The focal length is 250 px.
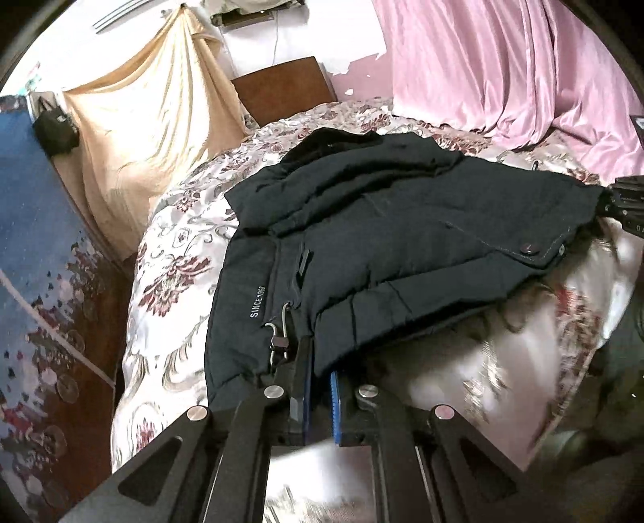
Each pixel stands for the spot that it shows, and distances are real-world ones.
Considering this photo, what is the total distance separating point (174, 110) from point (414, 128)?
1368 millimetres

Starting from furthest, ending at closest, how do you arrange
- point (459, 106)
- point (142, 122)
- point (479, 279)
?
point (142, 122)
point (459, 106)
point (479, 279)

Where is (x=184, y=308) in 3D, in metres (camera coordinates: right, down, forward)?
(-0.180, 0.038, 0.298)

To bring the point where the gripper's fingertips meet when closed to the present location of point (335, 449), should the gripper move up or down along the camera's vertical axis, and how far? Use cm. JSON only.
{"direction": "down", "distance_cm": 5.6}

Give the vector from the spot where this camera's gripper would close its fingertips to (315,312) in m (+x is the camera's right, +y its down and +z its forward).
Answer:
(-0.001, -0.014, 0.026)

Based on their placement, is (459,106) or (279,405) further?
(459,106)

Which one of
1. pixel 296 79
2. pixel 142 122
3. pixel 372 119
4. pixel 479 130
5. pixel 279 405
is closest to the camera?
pixel 279 405

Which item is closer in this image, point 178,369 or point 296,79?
point 178,369

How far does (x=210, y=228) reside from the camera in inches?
20.71

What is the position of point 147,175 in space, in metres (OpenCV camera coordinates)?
(-0.919, -0.564, 1.020)

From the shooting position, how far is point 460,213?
0.20 m

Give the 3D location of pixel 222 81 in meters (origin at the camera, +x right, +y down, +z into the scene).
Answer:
(-0.682, -1.419, 1.241)

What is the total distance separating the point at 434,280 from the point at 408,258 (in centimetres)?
2.8

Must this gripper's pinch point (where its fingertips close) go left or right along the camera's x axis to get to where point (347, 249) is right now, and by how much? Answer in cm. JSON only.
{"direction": "right", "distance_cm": 2.4}

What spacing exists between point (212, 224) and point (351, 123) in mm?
837

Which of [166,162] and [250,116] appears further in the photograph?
[250,116]

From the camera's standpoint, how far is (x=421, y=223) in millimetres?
203

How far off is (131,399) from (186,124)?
1.51 m

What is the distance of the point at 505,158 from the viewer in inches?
14.28

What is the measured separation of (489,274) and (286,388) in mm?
140

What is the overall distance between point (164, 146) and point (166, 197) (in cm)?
64.9

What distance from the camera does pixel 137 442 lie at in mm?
145

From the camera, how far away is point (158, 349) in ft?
0.85

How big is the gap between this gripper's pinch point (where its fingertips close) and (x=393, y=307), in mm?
46

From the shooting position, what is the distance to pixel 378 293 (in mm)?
145

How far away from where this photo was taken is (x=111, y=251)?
1.09 m

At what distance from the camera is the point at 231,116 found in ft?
4.63
